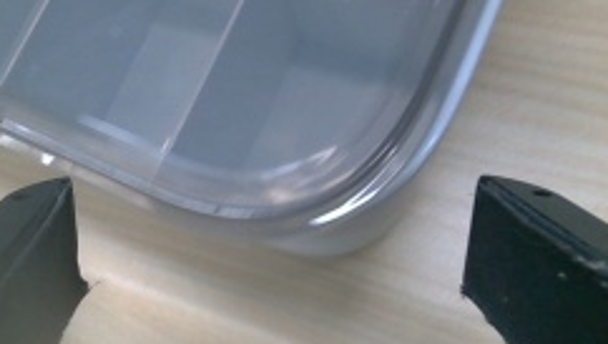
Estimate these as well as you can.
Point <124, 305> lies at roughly 19.2 cm from the camera.
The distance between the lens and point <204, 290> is 19.0 cm.
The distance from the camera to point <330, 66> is 20.1 cm.
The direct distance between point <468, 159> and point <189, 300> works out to 10.6 cm.
